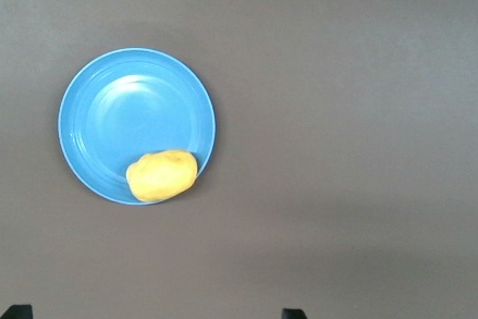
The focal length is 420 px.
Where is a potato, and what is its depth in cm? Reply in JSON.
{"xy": [162, 174], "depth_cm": 51.5}
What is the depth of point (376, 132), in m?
0.560
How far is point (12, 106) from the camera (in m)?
0.558
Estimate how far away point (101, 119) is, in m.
0.555
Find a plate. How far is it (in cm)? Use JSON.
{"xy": [136, 101], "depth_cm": 55.2}
